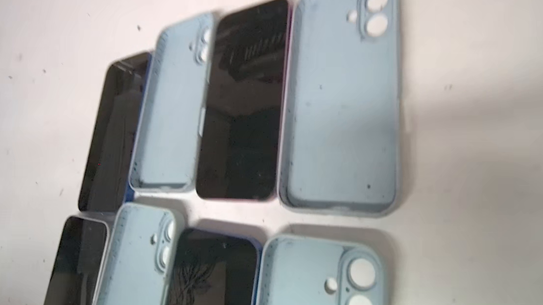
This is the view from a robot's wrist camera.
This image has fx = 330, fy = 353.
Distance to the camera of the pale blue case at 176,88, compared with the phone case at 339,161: farther.
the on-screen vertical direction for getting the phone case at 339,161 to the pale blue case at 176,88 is up
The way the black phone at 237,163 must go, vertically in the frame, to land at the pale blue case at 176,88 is up.
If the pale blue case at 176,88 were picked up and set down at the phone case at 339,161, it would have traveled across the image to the right.
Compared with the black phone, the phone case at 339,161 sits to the right in the photo.
